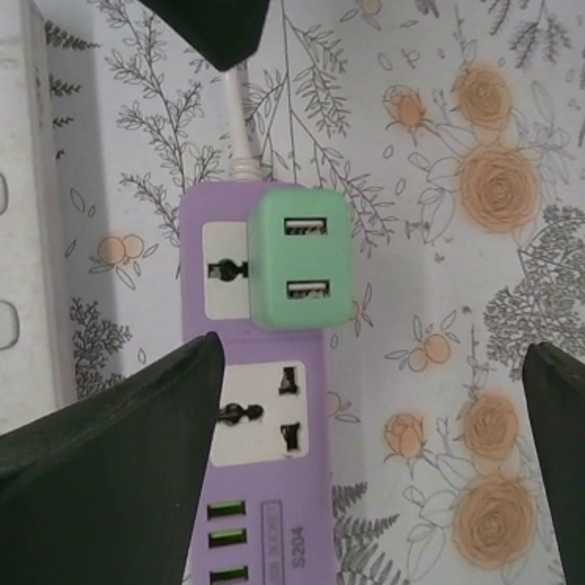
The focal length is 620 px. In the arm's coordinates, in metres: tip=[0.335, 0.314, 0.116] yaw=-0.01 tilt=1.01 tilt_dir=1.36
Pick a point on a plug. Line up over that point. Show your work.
Plug: at (298, 226)
Spot straight below the gripper: (310, 350)
Offset right in the image ≈ -0.014 m
Offset up in the image ≈ 0.035 m
Image right, in the arm's axes = (cos(yaw), sin(yaw)) = (cos(-0.01), sin(-0.01)) = (1.000, -0.010)
Image up, in the arm's axes = (-sin(yaw), cos(yaw)) = (0.010, 1.000)
Move = offset right × image right + offset up × image up = -0.014 × (1.000, -0.010) + 0.035 × (0.010, 1.000) = (-0.014, 0.035) m
Target = tip + move = (0.335, 0.314) + (-0.014, 0.035) = (0.321, 0.349) m
Length of the move = √((-0.014)² + 0.035²) = 0.038 m
Already lined up (within 0.02 m)? 0.038 ≥ 0.02, so no
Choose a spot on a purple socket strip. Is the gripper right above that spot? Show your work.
Purple socket strip: at (287, 521)
Spot straight below the gripper: (310, 350)
Offset right in the image ≈ -0.006 m
Offset up in the image ≈ -0.059 m
Image right, in the arm's axes = (cos(yaw), sin(yaw)) = (cos(-0.01), sin(-0.01)) = (1.000, -0.010)
Image up, in the arm's axes = (-sin(yaw), cos(yaw)) = (0.010, 1.000)
Move = offset right × image right + offset up × image up = -0.006 × (1.000, -0.010) + (-0.059) × (0.010, 1.000) = (-0.007, -0.059) m
Target = tip + move = (0.335, 0.314) + (-0.007, -0.059) = (0.328, 0.255) m
Length of the move = √((-0.007)² + (-0.059)²) = 0.059 m
Lined up (within 0.02 m)? 0.059 ≥ 0.02, so no
